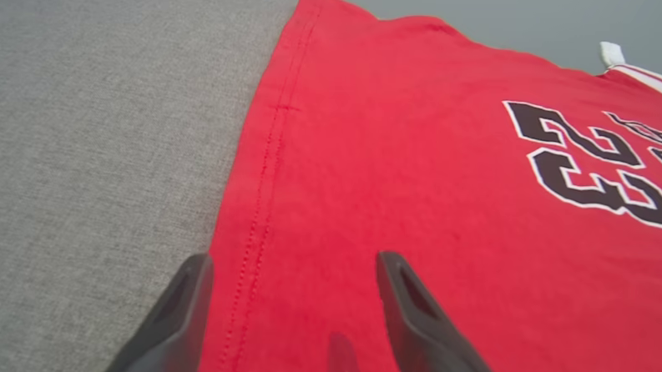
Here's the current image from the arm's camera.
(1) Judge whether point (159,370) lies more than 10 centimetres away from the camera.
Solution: No
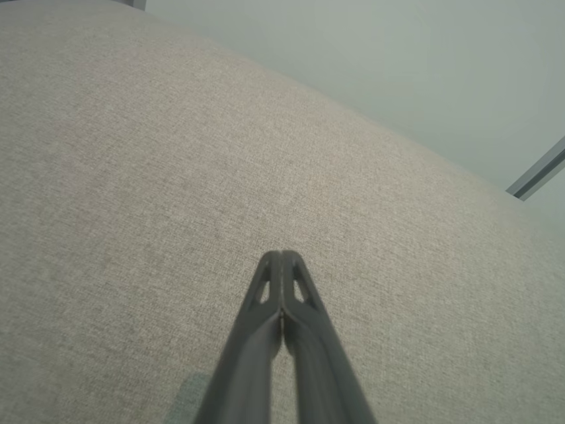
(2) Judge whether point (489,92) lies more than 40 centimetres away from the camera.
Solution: Yes
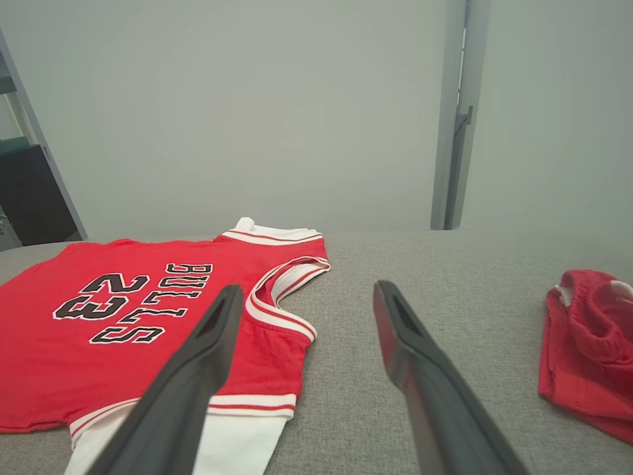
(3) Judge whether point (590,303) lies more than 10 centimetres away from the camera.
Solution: Yes
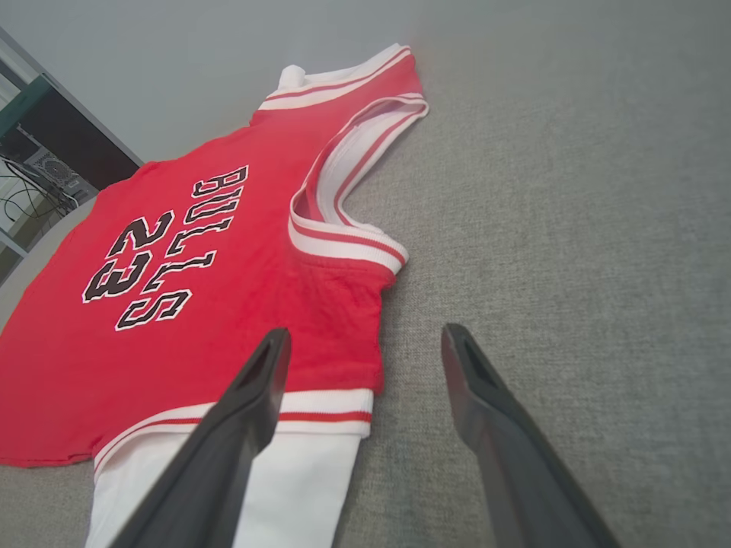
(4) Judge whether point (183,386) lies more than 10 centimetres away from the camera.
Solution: Yes
